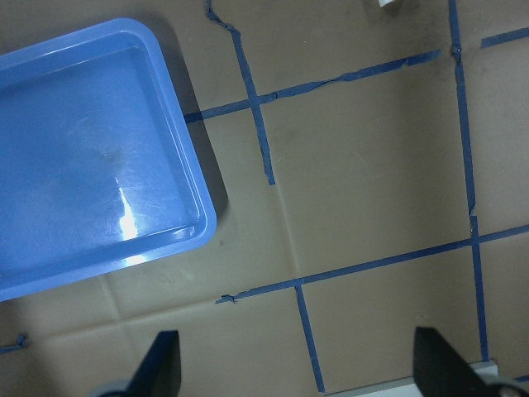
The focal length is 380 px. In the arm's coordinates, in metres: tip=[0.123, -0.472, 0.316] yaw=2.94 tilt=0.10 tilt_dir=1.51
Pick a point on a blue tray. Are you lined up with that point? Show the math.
Blue tray: at (103, 190)
Where the gripper would land: (272, 190)
Gap right in the image ≈ -0.205 m
Gap up in the image ≈ 0.006 m
Image right, in the arm's axes = (cos(yaw), sin(yaw)) = (cos(2.94), sin(2.94)) = (-0.980, 0.200)
Image up, in the arm's axes = (-sin(yaw), cos(yaw)) = (-0.200, -0.980)
Move = gap right * image right + gap up * image up = -0.205 * (-0.980, 0.200) + 0.006 * (-0.200, -0.980) = (0.200, -0.047) m
Target = tip + move = (0.123, -0.472) + (0.200, -0.047) = (0.323, -0.519) m
Distance to move = sqrt(0.200^2 + (-0.047)^2) = 0.205 m
Lined up (within 0.02 m)? 0.205 >= 0.02, so no
